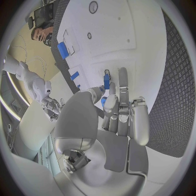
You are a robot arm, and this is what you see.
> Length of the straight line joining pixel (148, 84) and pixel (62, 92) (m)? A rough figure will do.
roughly 1.66 m
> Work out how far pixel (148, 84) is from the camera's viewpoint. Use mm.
Looks like 78 mm.
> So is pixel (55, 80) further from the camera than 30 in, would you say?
yes
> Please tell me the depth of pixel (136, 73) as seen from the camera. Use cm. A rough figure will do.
Its depth is about 8 cm.
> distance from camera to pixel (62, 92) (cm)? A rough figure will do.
Somewhere near 132 cm.
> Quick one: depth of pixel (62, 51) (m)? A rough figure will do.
Its depth is about 0.17 m.
